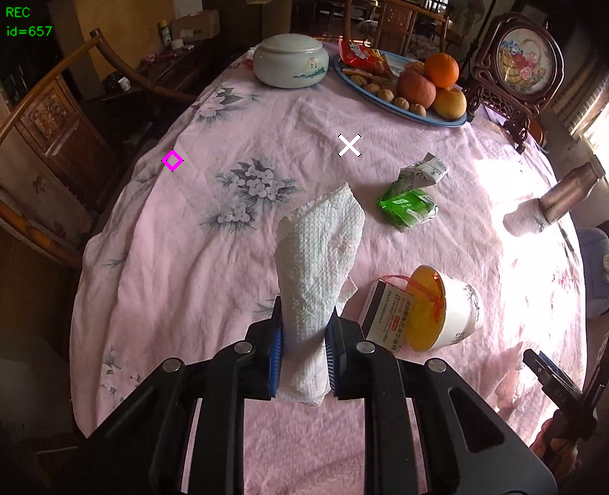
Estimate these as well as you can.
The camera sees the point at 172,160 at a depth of 241 mm.
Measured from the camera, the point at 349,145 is 296 mm away.
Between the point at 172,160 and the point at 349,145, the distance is 232 mm.
